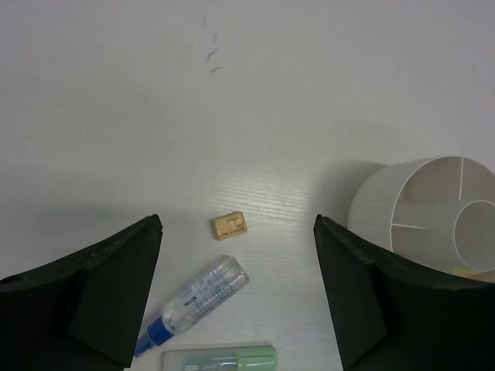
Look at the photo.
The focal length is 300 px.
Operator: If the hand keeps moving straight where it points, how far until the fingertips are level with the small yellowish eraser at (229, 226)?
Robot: It's 8.9 centimetres.
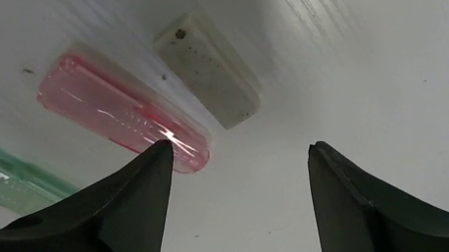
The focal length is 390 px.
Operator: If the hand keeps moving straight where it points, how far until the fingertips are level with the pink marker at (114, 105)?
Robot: It's 2.9 centimetres.
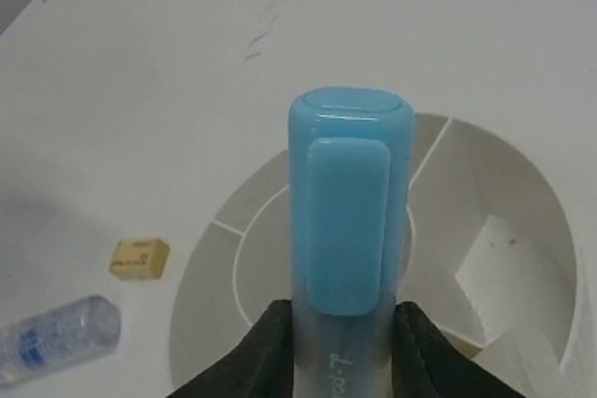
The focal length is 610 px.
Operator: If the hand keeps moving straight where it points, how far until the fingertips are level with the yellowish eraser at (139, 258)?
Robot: It's 15.1 centimetres.
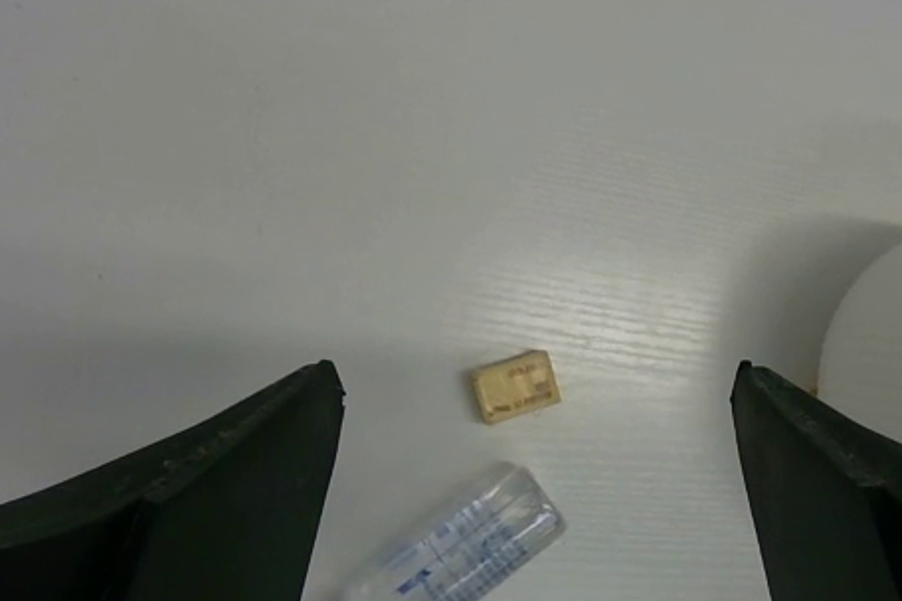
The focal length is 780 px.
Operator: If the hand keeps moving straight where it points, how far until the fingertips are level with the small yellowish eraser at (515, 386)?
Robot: It's 9.0 centimetres.
